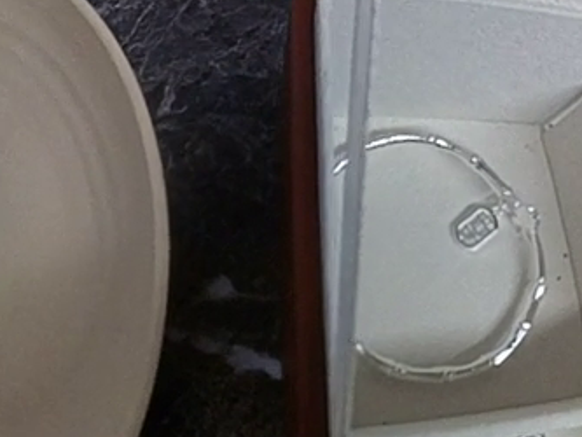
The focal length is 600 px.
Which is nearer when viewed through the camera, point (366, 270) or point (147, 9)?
point (366, 270)

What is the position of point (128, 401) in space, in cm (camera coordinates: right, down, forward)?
(-3.5, 3.8, 12.2)

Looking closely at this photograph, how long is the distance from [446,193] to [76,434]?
0.11 meters

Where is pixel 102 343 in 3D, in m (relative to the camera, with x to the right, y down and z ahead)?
(-0.045, 0.029, 0.134)

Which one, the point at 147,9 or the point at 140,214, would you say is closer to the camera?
the point at 140,214

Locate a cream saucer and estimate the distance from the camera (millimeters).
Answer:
(7, 355), 140 millimeters

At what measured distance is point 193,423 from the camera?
145mm

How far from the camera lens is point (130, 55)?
17.0 centimetres

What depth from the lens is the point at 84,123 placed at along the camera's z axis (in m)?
0.14

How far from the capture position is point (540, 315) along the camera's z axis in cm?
15.0

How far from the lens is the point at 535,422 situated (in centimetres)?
10.5

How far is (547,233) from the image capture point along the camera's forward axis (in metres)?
0.16

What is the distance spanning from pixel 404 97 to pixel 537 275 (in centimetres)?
6.0

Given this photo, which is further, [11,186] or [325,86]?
[11,186]

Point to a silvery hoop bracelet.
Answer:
[516, 329]

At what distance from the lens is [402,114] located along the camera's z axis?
0.528 ft

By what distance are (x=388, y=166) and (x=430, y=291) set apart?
35 millimetres

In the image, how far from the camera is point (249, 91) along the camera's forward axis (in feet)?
0.55

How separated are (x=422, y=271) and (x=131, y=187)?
7.5 centimetres
